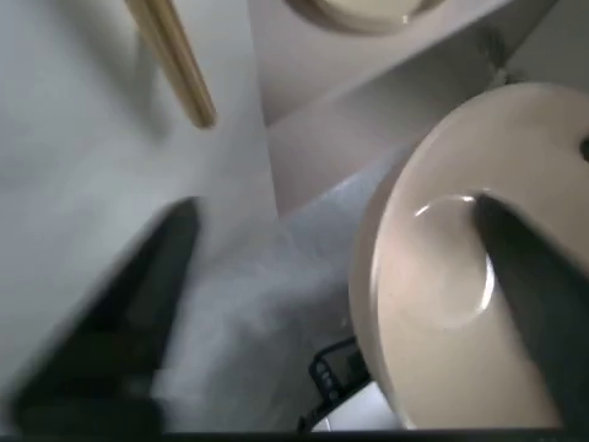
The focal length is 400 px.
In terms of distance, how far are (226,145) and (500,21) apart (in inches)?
18.32

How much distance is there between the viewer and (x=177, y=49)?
0.13 meters

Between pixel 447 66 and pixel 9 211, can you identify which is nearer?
pixel 9 211

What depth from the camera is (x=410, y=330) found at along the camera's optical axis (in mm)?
171

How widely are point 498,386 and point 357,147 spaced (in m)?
0.51

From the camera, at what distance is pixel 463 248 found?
0.18 m

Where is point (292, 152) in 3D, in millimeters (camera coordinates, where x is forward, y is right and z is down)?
(630, -2, -106)

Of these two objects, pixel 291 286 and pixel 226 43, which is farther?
pixel 291 286

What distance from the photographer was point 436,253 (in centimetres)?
17.5

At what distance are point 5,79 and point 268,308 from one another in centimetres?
60.2

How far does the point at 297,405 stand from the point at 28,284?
52.1 centimetres

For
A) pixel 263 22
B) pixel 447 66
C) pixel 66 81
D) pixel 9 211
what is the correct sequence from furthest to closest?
pixel 447 66 > pixel 263 22 > pixel 9 211 > pixel 66 81

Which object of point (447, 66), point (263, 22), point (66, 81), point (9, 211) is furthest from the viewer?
point (447, 66)

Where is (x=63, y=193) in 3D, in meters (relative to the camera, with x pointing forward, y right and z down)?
(0.208, -0.118, -0.014)

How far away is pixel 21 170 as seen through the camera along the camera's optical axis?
17.6 centimetres

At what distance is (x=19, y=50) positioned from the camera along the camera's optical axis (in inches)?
5.03

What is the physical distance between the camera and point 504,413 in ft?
0.51

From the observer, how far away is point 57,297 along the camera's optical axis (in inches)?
12.96

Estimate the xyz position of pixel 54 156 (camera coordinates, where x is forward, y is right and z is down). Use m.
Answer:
(0.180, -0.105, -0.028)

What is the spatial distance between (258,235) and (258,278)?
17.3cm

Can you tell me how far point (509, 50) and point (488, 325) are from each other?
500 mm

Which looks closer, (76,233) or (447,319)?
(447,319)

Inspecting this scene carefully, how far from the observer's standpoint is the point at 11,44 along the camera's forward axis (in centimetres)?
12.5
